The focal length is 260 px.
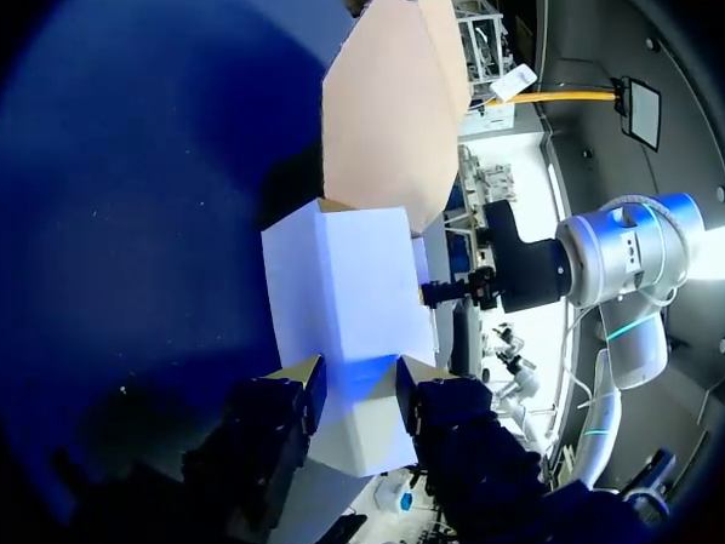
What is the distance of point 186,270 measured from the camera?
87mm

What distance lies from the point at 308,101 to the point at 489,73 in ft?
12.725

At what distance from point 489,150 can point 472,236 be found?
1.888 metres

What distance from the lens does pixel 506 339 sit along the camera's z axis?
185.6 centimetres

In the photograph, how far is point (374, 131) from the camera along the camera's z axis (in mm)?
114

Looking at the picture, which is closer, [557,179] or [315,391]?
[315,391]

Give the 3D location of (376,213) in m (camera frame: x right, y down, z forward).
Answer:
(0.006, -0.027, 0.117)

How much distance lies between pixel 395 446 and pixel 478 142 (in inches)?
198.33

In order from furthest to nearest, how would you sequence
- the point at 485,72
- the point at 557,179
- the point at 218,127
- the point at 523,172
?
1. the point at 523,172
2. the point at 557,179
3. the point at 485,72
4. the point at 218,127

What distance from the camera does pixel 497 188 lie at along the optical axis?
4253mm

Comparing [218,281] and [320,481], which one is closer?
[218,281]

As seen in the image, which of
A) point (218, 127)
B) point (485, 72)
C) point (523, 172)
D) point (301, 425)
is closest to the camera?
point (301, 425)

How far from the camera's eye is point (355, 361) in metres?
0.108

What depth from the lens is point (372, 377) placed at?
4.36 inches

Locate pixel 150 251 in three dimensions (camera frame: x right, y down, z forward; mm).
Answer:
(-81, -7, 73)

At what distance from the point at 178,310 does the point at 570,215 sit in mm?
5095

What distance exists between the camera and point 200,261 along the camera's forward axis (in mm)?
94

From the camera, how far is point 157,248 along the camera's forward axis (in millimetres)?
75

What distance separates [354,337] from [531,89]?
551.0cm

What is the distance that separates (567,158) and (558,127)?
0.631 m

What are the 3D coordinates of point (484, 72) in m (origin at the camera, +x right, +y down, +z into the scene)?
(1.671, -2.711, 2.393)

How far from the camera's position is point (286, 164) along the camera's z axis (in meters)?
0.148

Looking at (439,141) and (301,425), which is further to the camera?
(439,141)
